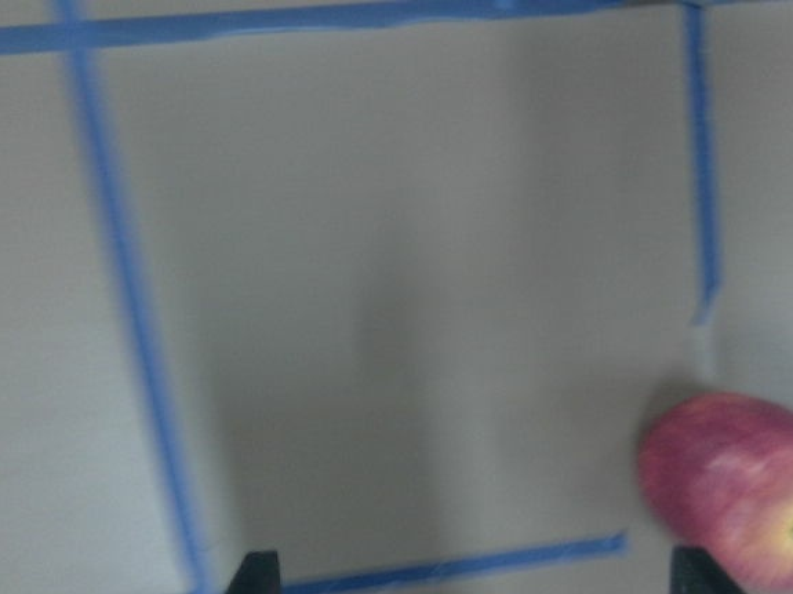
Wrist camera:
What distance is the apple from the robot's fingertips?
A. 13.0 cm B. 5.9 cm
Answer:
A.
